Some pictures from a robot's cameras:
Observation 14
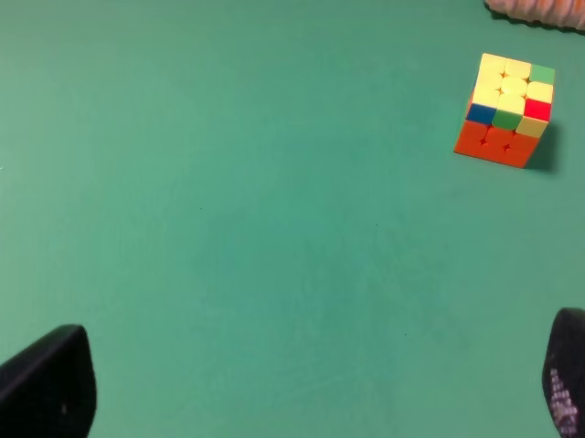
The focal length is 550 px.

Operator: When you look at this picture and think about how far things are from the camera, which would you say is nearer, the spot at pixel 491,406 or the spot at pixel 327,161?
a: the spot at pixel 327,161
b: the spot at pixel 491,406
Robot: b: the spot at pixel 491,406
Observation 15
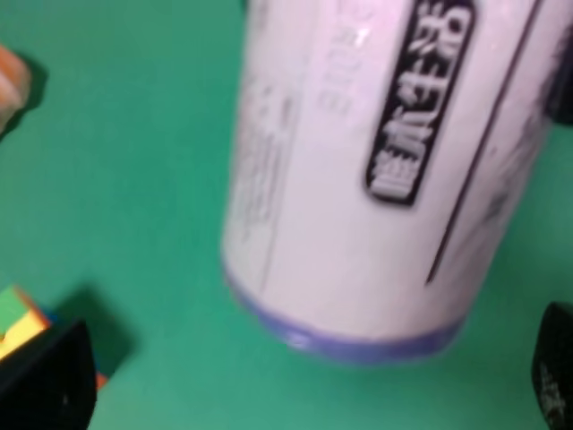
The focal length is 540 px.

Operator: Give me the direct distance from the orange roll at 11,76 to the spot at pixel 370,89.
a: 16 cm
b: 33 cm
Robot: b: 33 cm
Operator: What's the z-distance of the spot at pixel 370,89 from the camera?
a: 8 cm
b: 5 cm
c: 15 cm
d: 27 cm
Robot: a: 8 cm
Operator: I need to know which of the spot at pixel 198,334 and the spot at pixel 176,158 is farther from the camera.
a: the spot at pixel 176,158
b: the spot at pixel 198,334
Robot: a: the spot at pixel 176,158
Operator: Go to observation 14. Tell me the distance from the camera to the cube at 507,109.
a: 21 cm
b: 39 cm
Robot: b: 39 cm
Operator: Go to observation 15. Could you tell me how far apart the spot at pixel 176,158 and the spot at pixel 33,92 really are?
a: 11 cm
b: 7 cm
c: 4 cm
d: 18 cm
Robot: a: 11 cm
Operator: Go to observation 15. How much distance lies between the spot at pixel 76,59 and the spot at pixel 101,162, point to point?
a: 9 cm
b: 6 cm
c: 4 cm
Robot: a: 9 cm
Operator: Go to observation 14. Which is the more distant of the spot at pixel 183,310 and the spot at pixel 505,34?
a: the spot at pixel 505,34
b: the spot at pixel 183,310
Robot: a: the spot at pixel 505,34
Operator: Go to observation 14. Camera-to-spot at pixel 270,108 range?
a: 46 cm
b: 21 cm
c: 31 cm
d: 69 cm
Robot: a: 46 cm
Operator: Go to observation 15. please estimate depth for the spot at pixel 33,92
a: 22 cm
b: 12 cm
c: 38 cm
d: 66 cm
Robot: c: 38 cm
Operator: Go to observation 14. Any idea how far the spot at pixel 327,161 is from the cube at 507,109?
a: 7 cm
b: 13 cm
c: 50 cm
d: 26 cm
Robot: b: 13 cm
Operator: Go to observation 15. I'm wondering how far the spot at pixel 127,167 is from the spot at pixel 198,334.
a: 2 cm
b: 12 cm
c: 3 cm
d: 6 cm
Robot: b: 12 cm
